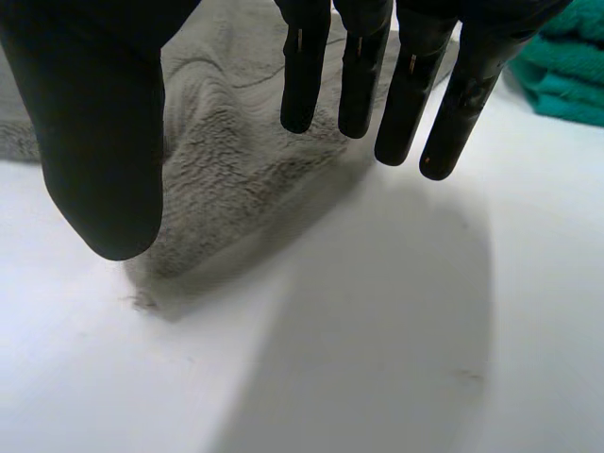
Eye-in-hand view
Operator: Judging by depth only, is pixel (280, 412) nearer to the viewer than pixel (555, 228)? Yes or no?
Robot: yes
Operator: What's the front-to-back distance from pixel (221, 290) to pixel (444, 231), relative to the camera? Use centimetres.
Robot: about 3cm
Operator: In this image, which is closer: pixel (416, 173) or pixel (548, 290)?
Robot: pixel (548, 290)
